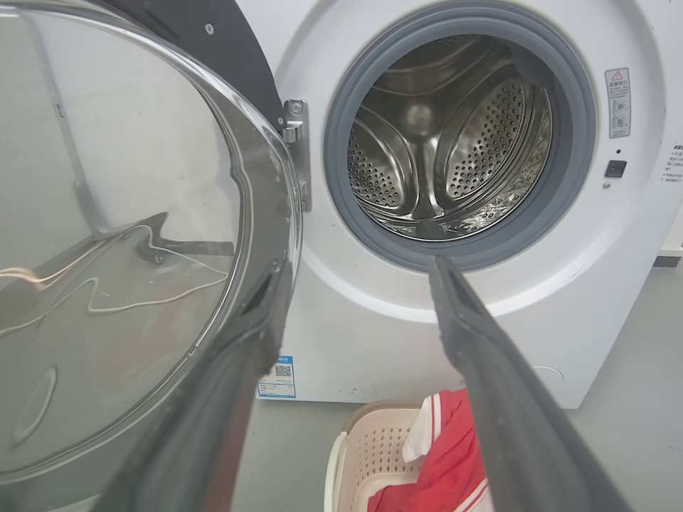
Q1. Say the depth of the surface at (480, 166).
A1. 0.788 m

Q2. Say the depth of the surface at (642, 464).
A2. 0.565 m

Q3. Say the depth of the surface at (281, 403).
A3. 0.702 m

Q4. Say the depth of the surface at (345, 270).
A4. 0.533 m

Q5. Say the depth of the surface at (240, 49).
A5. 0.304 m

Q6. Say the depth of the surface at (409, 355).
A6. 0.587 m

